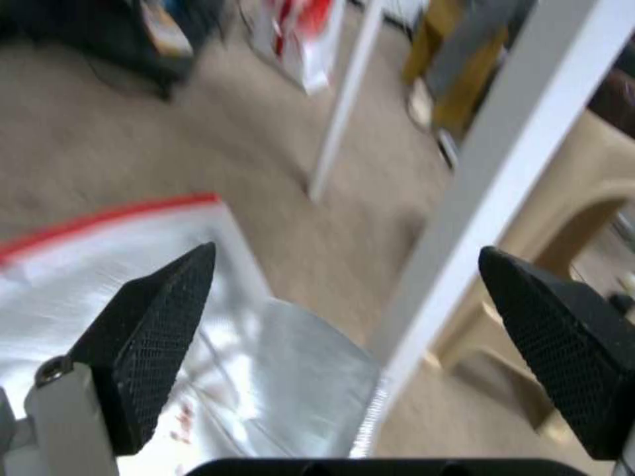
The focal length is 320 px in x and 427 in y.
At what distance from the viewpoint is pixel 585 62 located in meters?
0.167

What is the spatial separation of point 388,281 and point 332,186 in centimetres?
28.4

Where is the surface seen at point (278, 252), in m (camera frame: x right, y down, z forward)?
(-0.091, 0.019, 0.692)

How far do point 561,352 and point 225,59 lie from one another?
1236 millimetres

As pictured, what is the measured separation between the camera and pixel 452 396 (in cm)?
60.5

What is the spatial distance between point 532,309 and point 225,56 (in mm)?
1242

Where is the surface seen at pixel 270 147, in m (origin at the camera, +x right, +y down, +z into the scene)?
(-0.144, -0.204, 0.935)

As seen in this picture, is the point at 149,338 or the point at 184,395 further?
the point at 184,395

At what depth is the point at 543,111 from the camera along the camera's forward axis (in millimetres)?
181

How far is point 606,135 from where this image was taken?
421 mm

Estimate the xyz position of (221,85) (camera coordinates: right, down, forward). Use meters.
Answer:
(-0.319, -0.375, 1.027)

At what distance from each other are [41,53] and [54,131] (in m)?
0.254

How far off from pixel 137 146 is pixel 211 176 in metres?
0.171

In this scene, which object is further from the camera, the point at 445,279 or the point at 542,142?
the point at 445,279

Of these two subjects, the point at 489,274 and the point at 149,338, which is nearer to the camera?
the point at 149,338

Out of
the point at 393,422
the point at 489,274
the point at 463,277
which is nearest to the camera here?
the point at 489,274

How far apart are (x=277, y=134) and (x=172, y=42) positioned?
0.340m

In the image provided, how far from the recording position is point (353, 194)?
95.0cm

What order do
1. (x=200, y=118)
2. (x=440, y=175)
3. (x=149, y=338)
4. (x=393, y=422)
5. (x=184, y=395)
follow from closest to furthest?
(x=149, y=338)
(x=184, y=395)
(x=393, y=422)
(x=200, y=118)
(x=440, y=175)

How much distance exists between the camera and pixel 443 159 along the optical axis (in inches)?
54.39

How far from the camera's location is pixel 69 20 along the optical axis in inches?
30.64

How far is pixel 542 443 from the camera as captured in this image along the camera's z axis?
0.628 m

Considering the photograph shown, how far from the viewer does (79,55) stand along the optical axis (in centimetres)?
83.4
